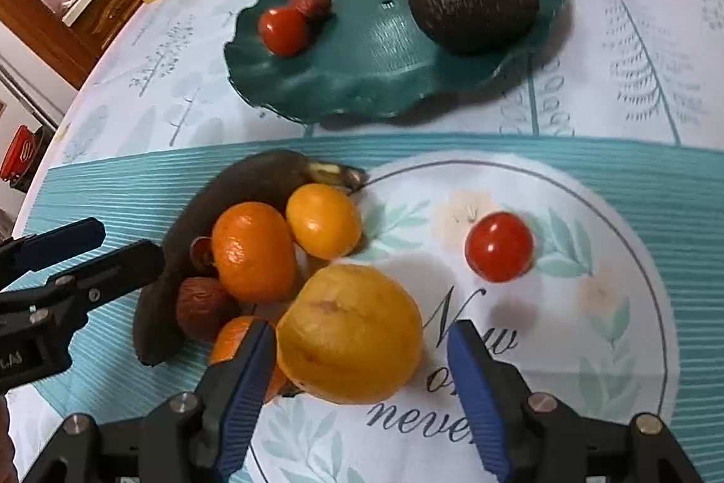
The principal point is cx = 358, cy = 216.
1. where is the yellow citrus relative to the camera? answer as x, y, z in centimeters, using x right, y down, z forward.
(-0.3, 3.3, 11.4)
